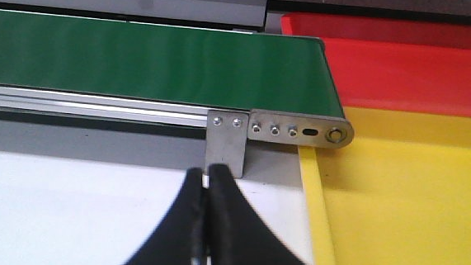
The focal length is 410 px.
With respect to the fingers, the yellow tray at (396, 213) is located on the right.
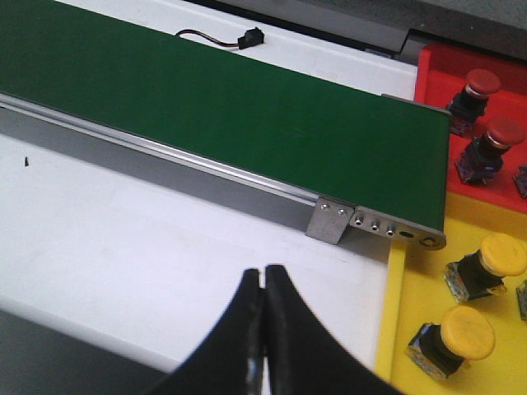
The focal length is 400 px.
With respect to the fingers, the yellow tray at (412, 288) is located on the right.
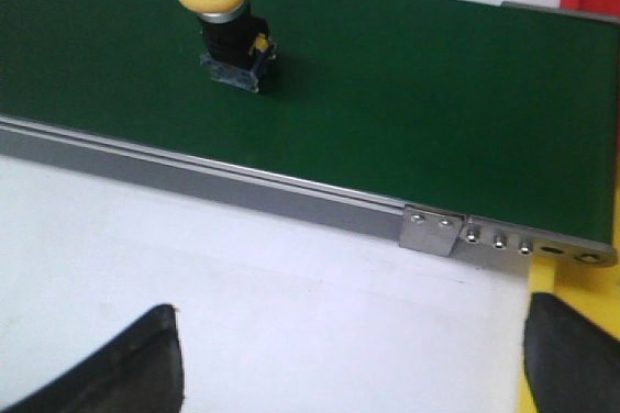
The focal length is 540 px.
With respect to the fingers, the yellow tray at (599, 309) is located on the right.
